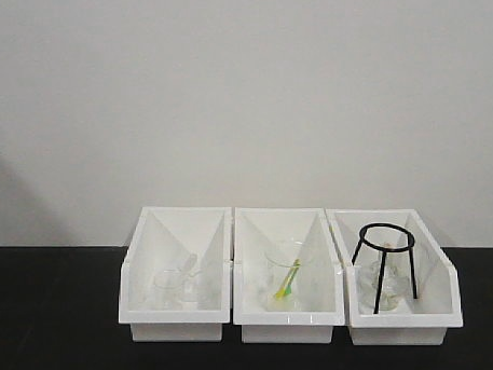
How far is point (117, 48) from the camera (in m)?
0.869
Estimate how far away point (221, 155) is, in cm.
94.2
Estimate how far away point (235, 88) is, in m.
0.895
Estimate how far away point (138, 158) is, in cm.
94.1
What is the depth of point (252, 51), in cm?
86.8
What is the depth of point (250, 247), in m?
0.935
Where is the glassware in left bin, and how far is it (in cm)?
(187, 290), 87.6 cm
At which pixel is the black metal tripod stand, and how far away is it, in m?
(363, 230), 0.909 m
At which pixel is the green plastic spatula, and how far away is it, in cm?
(288, 291), 84.3 cm
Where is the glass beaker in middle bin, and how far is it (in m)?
(286, 286), 0.837 m
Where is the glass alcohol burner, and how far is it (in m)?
(369, 258), 0.939 m
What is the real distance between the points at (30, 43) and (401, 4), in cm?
60.1
